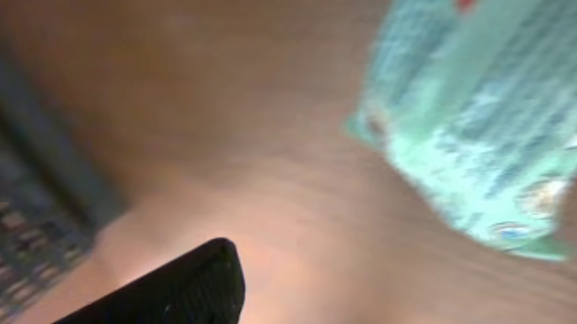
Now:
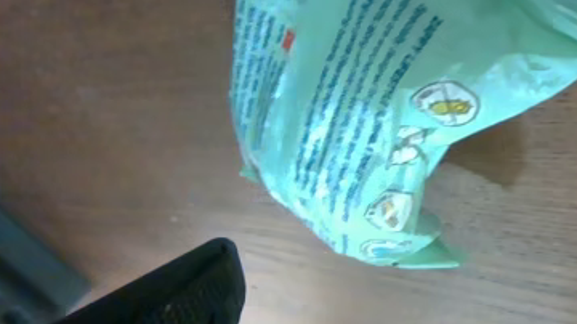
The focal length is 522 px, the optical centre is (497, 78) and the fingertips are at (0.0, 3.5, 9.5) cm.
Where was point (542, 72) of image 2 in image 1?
out of view
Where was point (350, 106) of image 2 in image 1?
[541, 80]
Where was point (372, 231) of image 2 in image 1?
[514, 214]
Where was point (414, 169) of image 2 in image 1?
out of view
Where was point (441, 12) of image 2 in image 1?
out of view
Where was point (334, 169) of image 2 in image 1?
[495, 143]
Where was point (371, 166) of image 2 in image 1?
[544, 146]
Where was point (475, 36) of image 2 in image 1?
out of view
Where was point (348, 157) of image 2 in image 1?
[518, 134]
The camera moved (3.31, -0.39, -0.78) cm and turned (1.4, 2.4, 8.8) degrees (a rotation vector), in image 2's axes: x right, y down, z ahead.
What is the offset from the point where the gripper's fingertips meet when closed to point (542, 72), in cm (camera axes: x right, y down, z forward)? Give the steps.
Match in image 1: out of view, so can't triangulate
Estimated depth ~ 9.2 cm
Right of the camera = (x - centre x) * depth / focal length = (542 - 497) * 9.2 / 522 = 0.8 cm
Down from the camera = (y - centre y) * depth / focal length = (72 - 78) * 9.2 / 522 = -0.1 cm
Offset = (right, down, depth) - fingertips = (0.8, -0.1, 9.2) - (0.0, 3.5, 9.5) = (0.8, -3.6, -0.3) cm
If I closed now, would that point be between the fingertips? no
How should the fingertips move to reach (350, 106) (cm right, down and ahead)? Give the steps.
Match in image 1: (541, 80)
Lens distortion: small
Corrected for the turn = (541, 80) rotated by (-1.4, -2.4, -8.8) degrees = (520, 88)
Disparity in x = 520 - 350 = 170 px
Pixels from centre = 520 - 497 = 23 px
Depth = (focal length * move right - pixels from centre * move ahead) / disparity = (522 * 3.31 - 23 * (-0.78)) / 170 = (1727.82 - (-17.94)) / 170 = 1745.76 / 170 = 10.3 cm
Right of the camera = (x - centre x) * depth / focal length = (350 - 497) * 10.3 / 522 = -2.9 cm
Down from the camera = (y - centre y) * depth / focal length = (106 - 78) * 10.3 / 522 = 0.6 cm
Offset = (right, down, depth) - fingertips = (-2.9, 0.6, 10.3) - (0.0, 3.5, 9.5) = (-2.9, -2.9, 0.8) cm
If I closed now, would that point be between the fingertips? no
